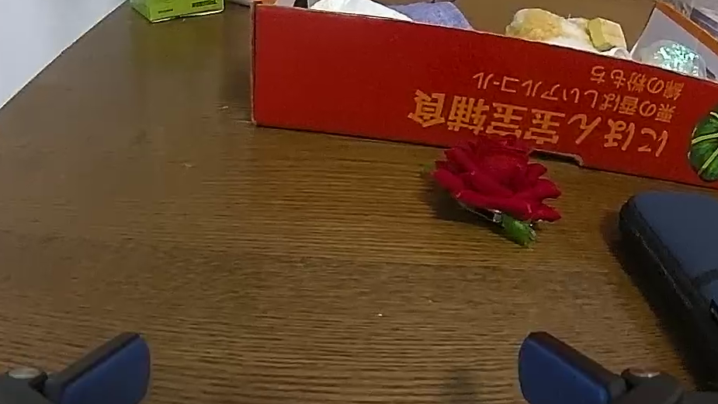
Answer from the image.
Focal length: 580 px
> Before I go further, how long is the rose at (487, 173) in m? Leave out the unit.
0.057
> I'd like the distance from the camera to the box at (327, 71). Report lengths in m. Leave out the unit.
0.293
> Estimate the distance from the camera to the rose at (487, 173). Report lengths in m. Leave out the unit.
0.241
